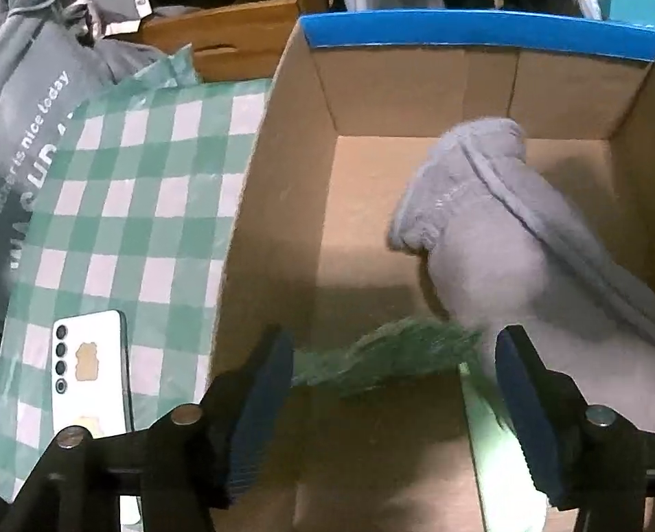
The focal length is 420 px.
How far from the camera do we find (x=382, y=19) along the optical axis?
199 millimetres

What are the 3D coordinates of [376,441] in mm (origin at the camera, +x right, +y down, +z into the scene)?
(25, 100, 224)

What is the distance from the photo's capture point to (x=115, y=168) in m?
0.345

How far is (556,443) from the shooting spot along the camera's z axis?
0.214 feet

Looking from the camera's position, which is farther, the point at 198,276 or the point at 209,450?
the point at 198,276

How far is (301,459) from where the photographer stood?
0.750 ft

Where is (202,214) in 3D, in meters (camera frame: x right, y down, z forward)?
(-0.096, -0.037, 0.311)

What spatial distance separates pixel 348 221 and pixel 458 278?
10.5 cm

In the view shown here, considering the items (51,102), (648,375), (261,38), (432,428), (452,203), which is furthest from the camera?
(261,38)

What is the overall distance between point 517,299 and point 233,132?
256 mm

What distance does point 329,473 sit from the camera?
223 mm

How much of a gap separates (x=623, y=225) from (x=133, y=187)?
0.384 meters

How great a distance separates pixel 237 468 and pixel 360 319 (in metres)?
0.181

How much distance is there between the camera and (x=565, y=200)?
179 millimetres

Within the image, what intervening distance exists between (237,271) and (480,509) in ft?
0.592

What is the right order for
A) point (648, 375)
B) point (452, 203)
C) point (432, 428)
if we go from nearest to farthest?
point (648, 375) → point (452, 203) → point (432, 428)

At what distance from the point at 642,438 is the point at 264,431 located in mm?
80

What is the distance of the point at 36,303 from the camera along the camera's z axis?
308 millimetres

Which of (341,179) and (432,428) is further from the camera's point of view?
(341,179)

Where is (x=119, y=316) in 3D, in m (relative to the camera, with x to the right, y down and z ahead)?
(-0.159, 0.041, 0.291)

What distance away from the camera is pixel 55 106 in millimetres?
371

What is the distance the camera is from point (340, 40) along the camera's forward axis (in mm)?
218

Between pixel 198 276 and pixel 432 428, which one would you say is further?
pixel 198 276
